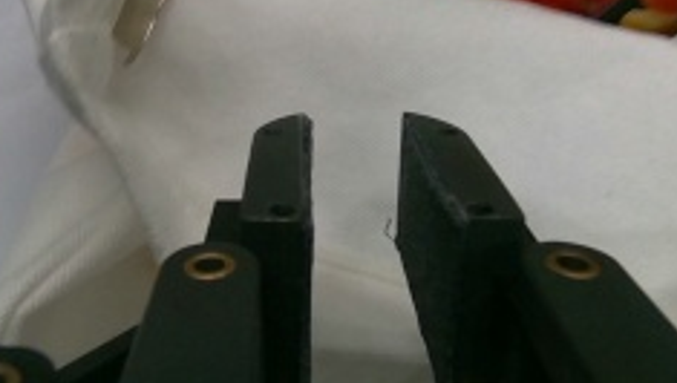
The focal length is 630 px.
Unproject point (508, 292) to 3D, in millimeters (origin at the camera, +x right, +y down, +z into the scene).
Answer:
(20, 12, 77)

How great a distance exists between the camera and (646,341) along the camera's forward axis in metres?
0.062

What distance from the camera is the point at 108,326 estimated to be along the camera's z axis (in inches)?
5.95

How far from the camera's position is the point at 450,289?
8.0cm

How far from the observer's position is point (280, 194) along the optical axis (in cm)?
8.0

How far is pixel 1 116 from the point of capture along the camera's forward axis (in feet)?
0.625

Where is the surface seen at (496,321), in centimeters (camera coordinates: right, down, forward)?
(1.9, 1.6, 7.9)

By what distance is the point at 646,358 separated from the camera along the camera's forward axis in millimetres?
60

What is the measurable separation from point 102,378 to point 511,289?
47 millimetres

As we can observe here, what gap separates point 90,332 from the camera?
0.150 m

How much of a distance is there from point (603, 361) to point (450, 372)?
0.081 ft

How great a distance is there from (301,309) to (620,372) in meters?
0.036

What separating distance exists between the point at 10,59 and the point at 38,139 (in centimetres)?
3.9

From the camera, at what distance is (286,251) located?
0.076 metres

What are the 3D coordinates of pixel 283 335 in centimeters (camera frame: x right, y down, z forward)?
(-0.7, 1.8, 7.9)

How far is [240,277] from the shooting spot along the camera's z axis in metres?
0.069
